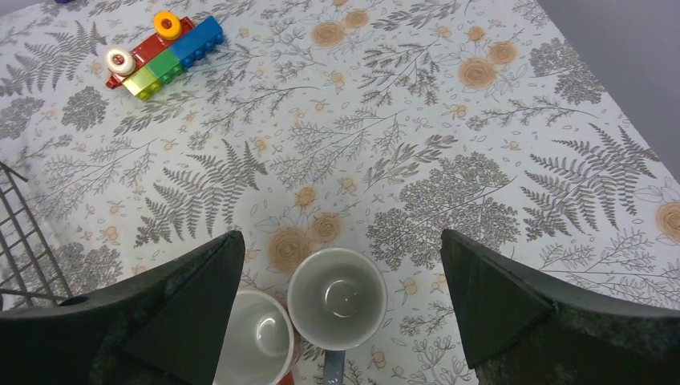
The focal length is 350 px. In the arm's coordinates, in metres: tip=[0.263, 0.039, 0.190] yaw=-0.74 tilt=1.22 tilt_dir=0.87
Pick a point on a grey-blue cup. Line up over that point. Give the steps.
Grey-blue cup: pixel (336, 289)
Spot straight below the gripper: (359, 271)
Offset right in the image ≈ -0.027 m
Offset up in the image ≈ -0.006 m
Image right, in the arm's axes = (cos(yaw), sin(yaw)) = (cos(-0.74), sin(-0.74)) = (0.738, -0.674)
Image up, in the arm's axes = (-sin(yaw), cos(yaw)) = (0.674, 0.738)
Move = offset right × image right + offset up × image up = -0.027 × (0.738, -0.674) + (-0.006) × (0.674, 0.738) = (-0.024, 0.014) m
New position = tip + move = (0.263, 0.039) + (-0.024, 0.014) = (0.239, 0.053) m
Distance to move = √((-0.024)² + 0.014²) = 0.028 m
Lined up already (within 0.02 m)? 0.028 ≥ 0.02, so no
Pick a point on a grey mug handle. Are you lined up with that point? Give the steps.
Grey mug handle: pixel (333, 361)
Spot straight below the gripper: (359, 271)
Offset right in the image ≈ -0.025 m
Offset up in the image ≈ -0.065 m
Image right, in the arm's axes = (cos(yaw), sin(yaw)) = (cos(-0.74), sin(-0.74)) = (0.738, -0.674)
Image up, in the arm's axes = (-sin(yaw), cos(yaw)) = (0.674, 0.738)
Move = offset right × image right + offset up × image up = -0.025 × (0.738, -0.674) + (-0.065) × (0.674, 0.738) = (-0.062, -0.031) m
New position = tip + move = (0.263, 0.039) + (-0.062, -0.031) = (0.201, 0.008) m
Distance to move = √((-0.062)² + (-0.031)²) = 0.069 m
Lined up (within 0.02 m)? 0.069 ≥ 0.02, so no
